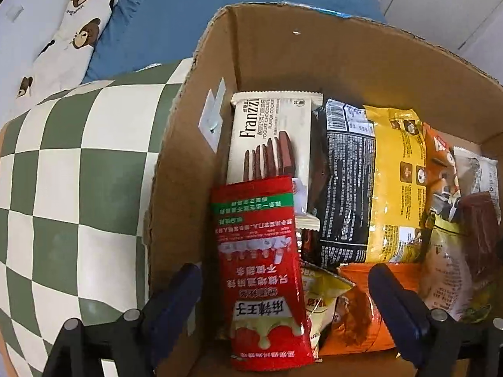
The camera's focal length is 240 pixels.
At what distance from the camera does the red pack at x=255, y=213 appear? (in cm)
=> 15.3cm
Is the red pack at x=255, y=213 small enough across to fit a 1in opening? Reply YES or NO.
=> NO
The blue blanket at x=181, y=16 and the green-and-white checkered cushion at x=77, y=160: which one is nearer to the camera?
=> the green-and-white checkered cushion
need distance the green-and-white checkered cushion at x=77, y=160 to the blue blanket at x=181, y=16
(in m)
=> 0.834m
